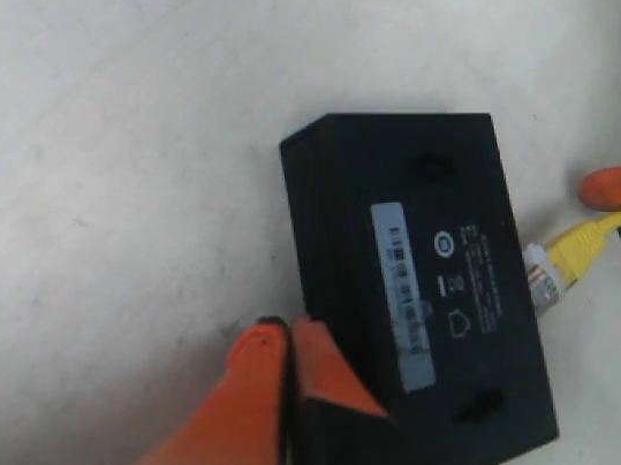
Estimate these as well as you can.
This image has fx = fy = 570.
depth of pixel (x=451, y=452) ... 4.8 inches
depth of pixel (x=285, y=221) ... 5.6 inches
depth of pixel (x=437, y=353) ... 4.9 inches
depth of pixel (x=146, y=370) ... 4.6 inches
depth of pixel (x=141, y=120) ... 5.0 inches
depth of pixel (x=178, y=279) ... 4.9 inches
